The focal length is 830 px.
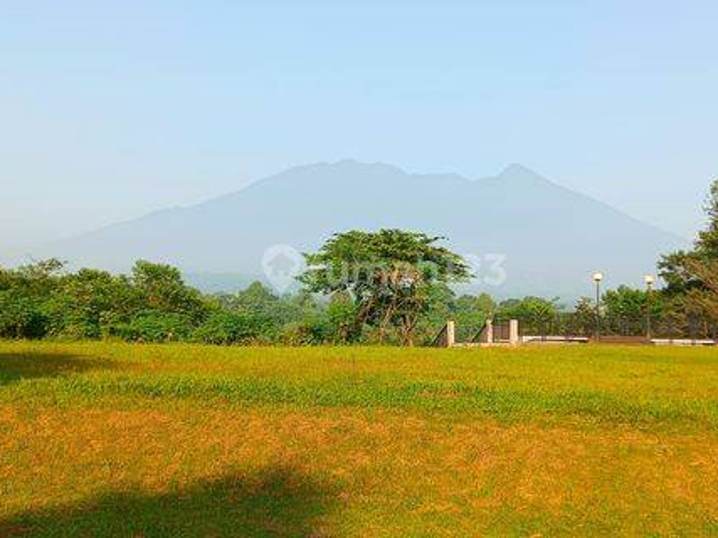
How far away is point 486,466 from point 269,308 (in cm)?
4883

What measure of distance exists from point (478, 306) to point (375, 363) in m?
39.0

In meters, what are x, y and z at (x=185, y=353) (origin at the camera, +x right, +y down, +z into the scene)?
(-5.33, 2.62, 25.84)

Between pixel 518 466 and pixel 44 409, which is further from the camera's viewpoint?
pixel 44 409

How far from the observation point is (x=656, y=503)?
10.9m

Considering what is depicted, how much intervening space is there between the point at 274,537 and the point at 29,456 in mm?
4828

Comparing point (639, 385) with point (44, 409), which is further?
point (639, 385)

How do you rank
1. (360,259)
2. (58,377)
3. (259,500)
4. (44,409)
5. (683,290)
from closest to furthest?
(259,500), (44,409), (58,377), (360,259), (683,290)

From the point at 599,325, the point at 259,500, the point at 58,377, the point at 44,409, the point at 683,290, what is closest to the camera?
the point at 259,500

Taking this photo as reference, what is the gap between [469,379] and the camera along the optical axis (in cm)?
1937

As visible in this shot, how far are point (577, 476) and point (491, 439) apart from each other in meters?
1.58

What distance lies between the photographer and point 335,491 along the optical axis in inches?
450

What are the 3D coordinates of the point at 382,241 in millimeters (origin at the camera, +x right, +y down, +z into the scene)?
(1159, -1350, 40546)

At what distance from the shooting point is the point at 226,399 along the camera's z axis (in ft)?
49.7

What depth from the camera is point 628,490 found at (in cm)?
1125

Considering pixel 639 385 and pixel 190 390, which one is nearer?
pixel 190 390

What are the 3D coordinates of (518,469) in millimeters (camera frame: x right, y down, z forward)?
(2282, 2867, 11820)

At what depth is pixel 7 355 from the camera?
23.0 metres

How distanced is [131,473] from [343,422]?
11.3 ft

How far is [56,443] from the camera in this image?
12845 mm

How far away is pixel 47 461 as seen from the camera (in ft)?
40.5

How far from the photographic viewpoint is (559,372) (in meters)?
21.9

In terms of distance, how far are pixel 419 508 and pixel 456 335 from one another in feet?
105
